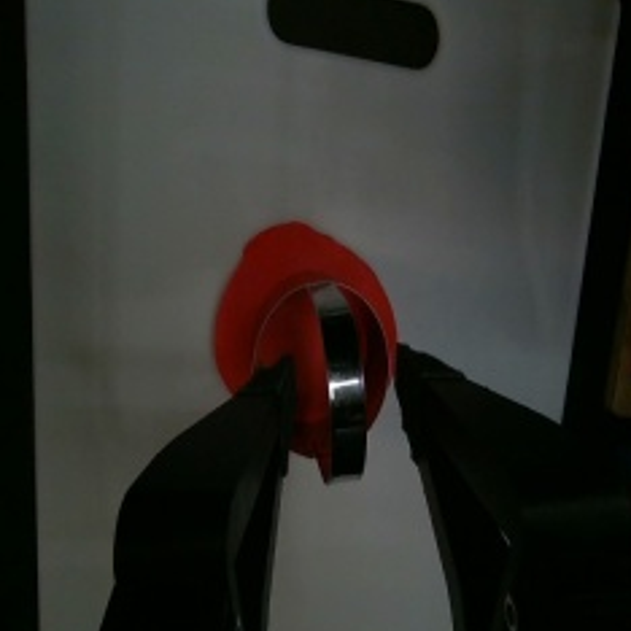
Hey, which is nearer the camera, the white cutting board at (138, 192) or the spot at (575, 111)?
The white cutting board at (138, 192).
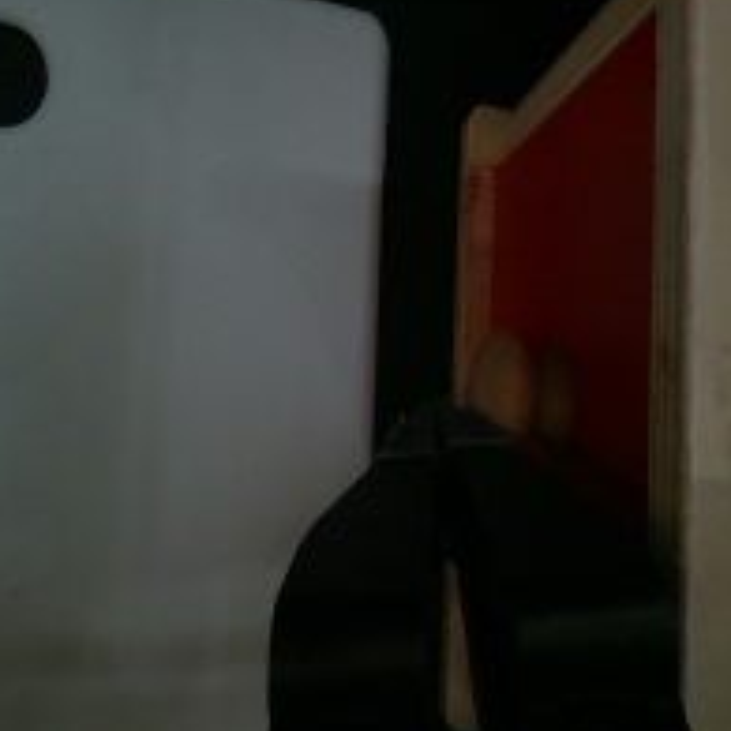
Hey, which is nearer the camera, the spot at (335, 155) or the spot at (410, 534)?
The spot at (410, 534).
